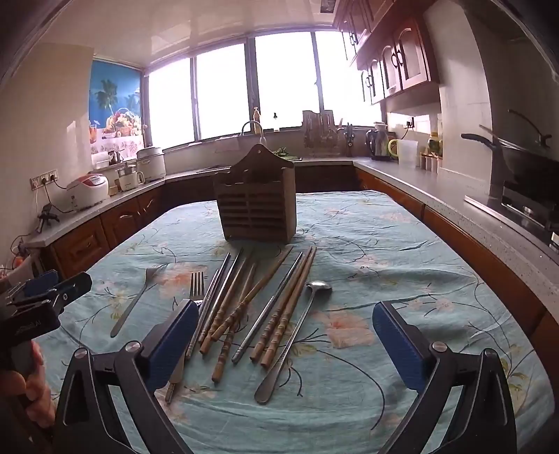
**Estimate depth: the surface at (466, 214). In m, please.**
0.301

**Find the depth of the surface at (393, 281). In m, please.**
0.237

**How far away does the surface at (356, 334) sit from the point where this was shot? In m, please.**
0.176

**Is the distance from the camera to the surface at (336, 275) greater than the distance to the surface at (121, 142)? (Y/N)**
N

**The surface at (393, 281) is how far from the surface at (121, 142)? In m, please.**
2.345

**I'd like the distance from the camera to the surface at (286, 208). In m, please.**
0.341

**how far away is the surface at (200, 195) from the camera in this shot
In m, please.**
1.424

